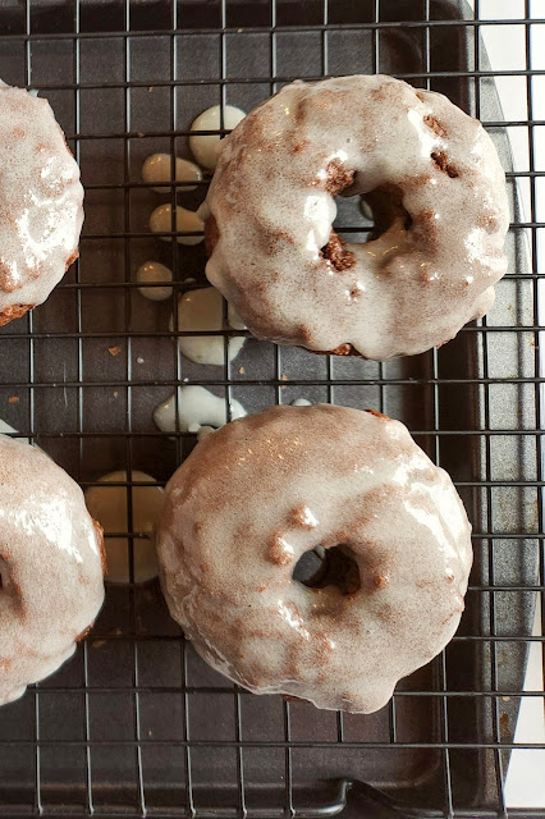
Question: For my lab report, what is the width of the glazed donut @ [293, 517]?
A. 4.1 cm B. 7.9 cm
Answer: B

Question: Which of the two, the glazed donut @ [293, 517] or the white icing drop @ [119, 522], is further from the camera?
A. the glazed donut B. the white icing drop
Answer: B

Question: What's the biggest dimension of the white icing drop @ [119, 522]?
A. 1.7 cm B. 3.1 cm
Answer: B

